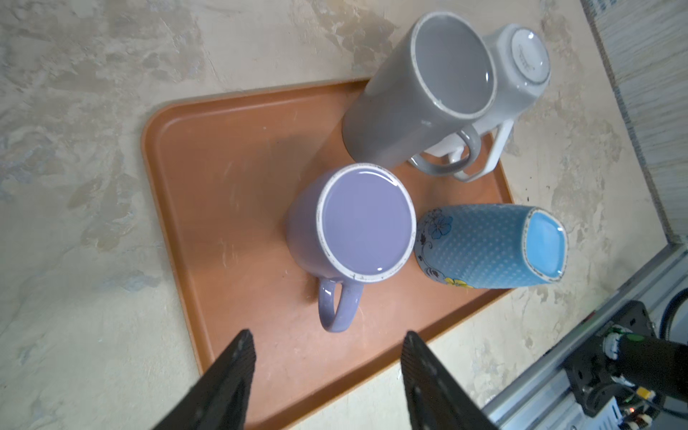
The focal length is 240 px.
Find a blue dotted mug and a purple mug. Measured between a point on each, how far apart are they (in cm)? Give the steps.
Blue dotted mug: pixel (484, 245), depth ~ 19.6 cm
Purple mug: pixel (366, 223), depth ~ 16.1 cm
Difference across the image ~ 10.3 cm
Depth difference = 19.6 - 16.1 = 3.5 cm
Total distance = sqrt(difference across the image**2 + depth difference**2) = sqrt(10.3**2 + 3.5**2) = 10.9 cm
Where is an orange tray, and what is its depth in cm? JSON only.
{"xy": [223, 167], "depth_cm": 21.8}
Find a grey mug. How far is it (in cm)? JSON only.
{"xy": [409, 111], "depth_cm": 16.9}
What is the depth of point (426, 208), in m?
0.281
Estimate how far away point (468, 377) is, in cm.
27.2
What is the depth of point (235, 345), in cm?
8.7
